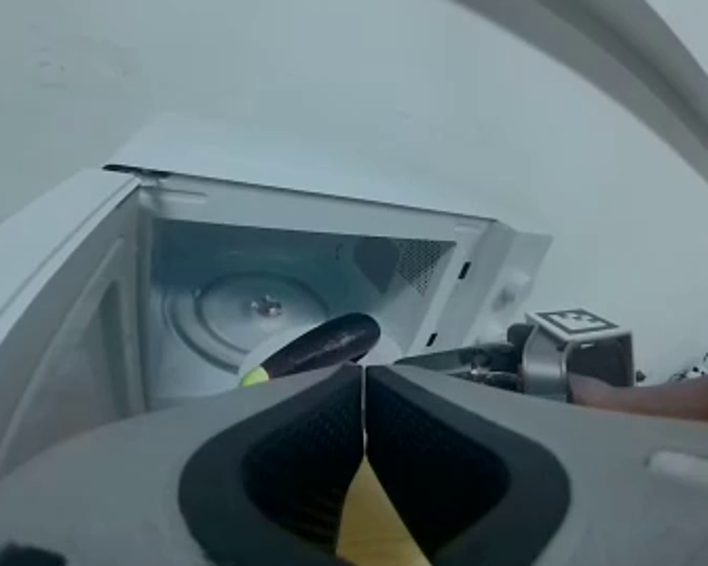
Pick the farther one: the eggplant located at column 318, row 345 or point column 544, row 357. Answer in a sentence.
The eggplant located at column 318, row 345, it's more distant.
What depth does the camera see point column 413, row 20 at? In cm, please. Tell me briefly.
Looks like 45.3 centimeters.
How far from the camera would you say point column 487, row 281 is? In cm, please. Tell me briefly.
Around 35.8 centimeters.
Depth estimate for point column 155, row 442, please. In cm, please. Answer in a sentence.
The depth is 6.7 centimeters.
What's the distance to point column 354, row 148 from the camera position? In cm, please. Answer in a sentence.
The depth is 56.1 centimeters.
